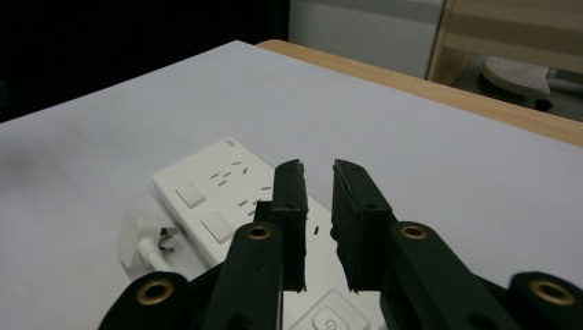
- Length of the straight line joining the white plug at (134, 241) and the white power strip at (206, 191)? I need it in mm. Digits only.
= 64
- distance camera the white plug at (134, 241)
I need it in mm. Digits only.
= 201
- What's the as-the-crow-flies distance from the spot at (211, 52) to the spot at (528, 125)? I need it in mm. Digits only.
= 498
- If you stretched a string from the spot at (469, 131) straight to the spot at (341, 36), how long would it be? I need it in mm. Digits only.
= 1292
- How much further away from here is the spot at (410, 69) than the spot at (469, 131)? I need it in mm. Digits only.
= 1048
- What distance is the spot at (156, 175) from the camera at? I need it in mm. Digits only.
= 263
